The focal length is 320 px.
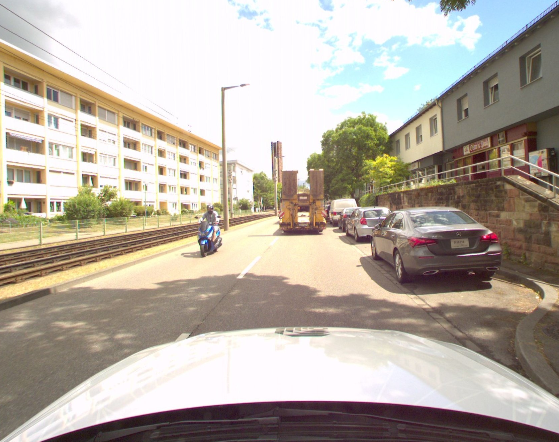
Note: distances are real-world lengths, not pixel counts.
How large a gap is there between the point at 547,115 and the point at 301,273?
11.7 meters

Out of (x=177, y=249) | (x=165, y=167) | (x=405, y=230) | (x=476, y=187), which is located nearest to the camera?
(x=405, y=230)

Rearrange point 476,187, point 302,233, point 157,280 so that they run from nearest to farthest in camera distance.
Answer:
point 157,280
point 476,187
point 302,233

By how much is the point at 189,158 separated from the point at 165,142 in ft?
25.5

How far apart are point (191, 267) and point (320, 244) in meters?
6.09

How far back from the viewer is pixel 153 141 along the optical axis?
4749cm

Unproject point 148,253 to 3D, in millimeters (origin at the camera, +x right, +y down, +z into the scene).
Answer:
(-4549, 1119, 11739)

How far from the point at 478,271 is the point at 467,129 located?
41.9 ft

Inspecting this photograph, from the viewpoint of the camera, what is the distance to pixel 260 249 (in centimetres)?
1166

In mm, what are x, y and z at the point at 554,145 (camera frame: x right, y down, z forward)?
(10524, -2833, 11706)

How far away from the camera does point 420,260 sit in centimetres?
562

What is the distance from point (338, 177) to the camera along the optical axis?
27482 mm

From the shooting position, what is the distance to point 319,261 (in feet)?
29.9

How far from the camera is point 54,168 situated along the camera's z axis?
31706 mm

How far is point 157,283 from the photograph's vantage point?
272 inches

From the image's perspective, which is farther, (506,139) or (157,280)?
(506,139)

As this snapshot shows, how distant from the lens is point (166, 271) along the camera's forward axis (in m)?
8.17

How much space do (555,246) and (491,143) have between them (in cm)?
1125

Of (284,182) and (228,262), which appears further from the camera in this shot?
(284,182)

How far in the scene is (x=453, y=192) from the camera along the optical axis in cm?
963

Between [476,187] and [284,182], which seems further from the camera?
[284,182]

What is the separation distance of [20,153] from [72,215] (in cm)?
870

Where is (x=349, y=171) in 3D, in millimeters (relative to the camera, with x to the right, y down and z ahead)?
(6037, -4189, 27328)
